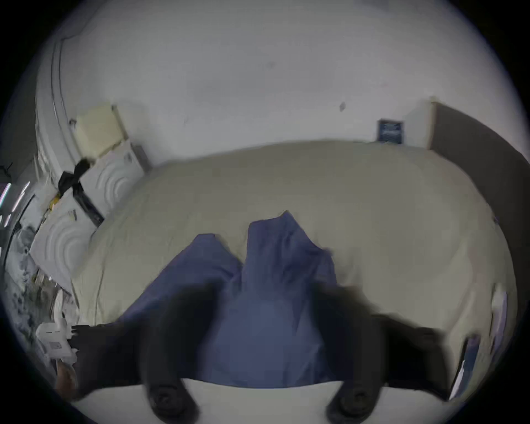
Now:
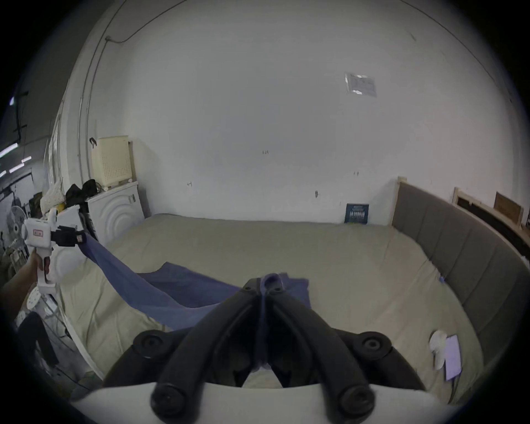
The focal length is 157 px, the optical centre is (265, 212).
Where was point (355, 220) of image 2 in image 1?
[389, 139]
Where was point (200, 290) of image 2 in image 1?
[209, 238]
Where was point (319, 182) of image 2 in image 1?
[345, 92]
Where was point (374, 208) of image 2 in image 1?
[409, 127]
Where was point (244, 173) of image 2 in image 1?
[249, 90]
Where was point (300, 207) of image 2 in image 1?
[324, 123]
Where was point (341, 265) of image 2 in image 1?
[395, 187]
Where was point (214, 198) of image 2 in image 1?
[216, 127]
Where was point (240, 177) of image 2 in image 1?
[244, 95]
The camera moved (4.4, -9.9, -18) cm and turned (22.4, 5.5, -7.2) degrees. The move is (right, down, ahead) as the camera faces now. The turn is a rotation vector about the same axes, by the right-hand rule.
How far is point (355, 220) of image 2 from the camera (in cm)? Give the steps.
In image 1: (389, 139)
Lens distortion: too large to triangulate
Depth ≈ 101.6 cm
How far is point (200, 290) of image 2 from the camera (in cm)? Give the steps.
In image 1: (209, 238)
Lens distortion: too large to triangulate
Depth ≈ 48.9 cm
